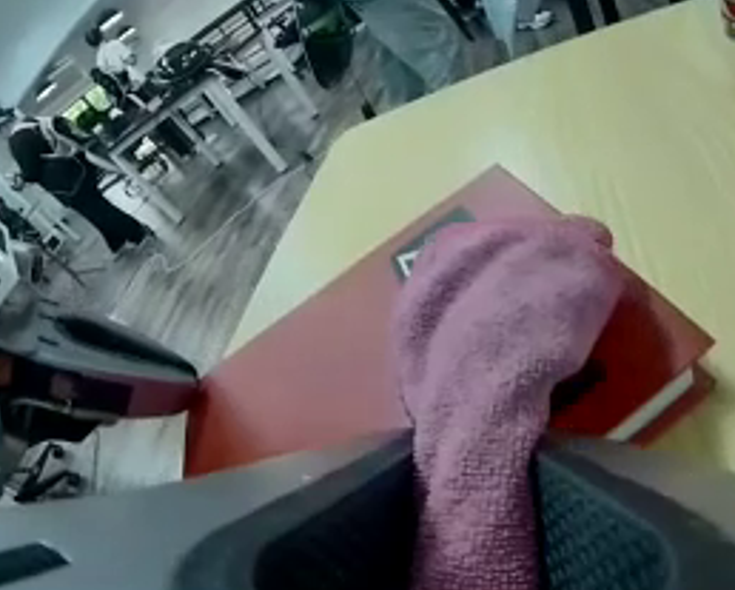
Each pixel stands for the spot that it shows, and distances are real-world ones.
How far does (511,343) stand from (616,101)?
272 millimetres

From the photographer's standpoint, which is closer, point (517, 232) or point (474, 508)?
point (474, 508)

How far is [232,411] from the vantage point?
0.839ft

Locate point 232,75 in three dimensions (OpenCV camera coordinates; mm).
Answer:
(-833, -1225, 2320)

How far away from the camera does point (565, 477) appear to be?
0.081m

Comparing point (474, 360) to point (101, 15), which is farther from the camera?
point (101, 15)

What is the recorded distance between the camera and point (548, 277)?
0.108 metres

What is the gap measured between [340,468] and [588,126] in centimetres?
28.5

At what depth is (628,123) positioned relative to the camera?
24.1 centimetres

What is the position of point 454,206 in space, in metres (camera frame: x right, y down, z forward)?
(0.049, -0.051, 0.243)

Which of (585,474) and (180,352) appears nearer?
(585,474)

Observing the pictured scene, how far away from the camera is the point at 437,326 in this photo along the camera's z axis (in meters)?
0.113

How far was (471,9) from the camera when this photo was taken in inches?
105.82

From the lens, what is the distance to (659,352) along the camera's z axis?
12.4cm

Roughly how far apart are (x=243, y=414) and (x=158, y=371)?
0.198 ft

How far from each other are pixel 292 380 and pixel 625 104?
292mm

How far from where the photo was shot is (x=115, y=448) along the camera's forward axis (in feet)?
6.151

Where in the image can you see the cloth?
(497, 349)

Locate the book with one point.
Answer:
(297, 386)
